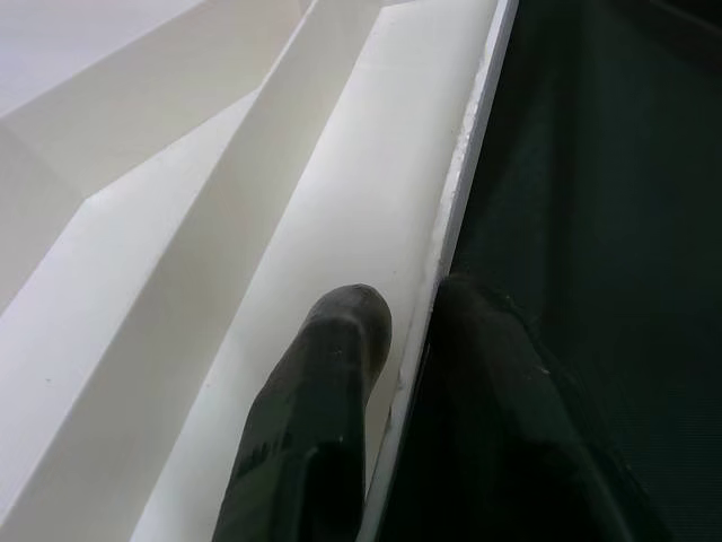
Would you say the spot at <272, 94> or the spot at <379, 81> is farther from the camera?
the spot at <379, 81>
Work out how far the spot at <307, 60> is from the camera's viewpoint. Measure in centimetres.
18.7 cm
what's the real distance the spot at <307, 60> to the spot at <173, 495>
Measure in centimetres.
16.4 cm
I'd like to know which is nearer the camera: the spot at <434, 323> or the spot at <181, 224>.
the spot at <434, 323>
